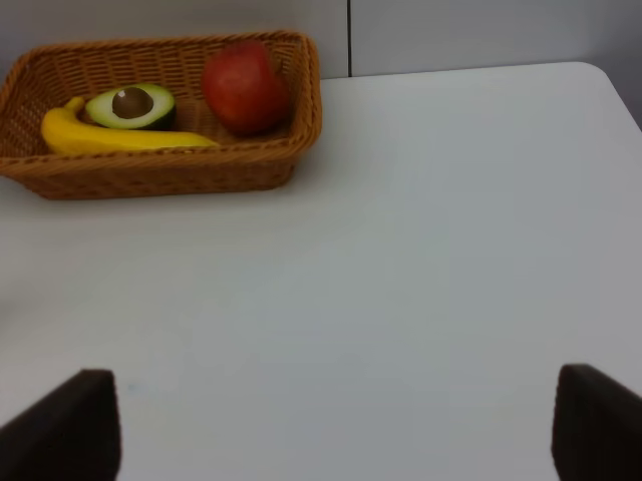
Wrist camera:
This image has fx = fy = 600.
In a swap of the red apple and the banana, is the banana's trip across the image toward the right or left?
right

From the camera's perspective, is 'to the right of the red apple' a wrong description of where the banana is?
yes

